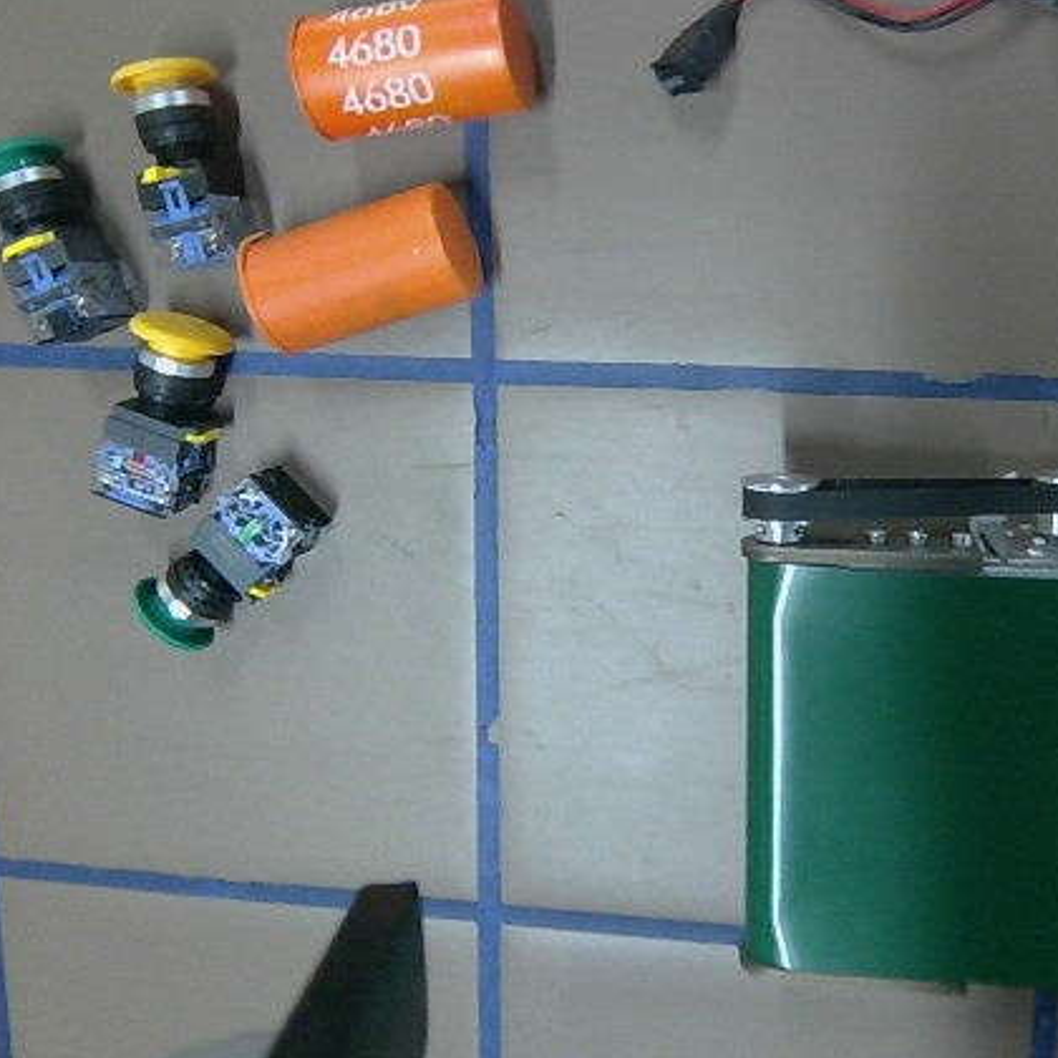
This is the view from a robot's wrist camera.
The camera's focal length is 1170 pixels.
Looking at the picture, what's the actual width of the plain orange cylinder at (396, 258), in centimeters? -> 4.4 cm
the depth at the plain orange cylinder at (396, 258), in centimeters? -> 43.5 cm
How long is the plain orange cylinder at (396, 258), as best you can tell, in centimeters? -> 8.9 cm
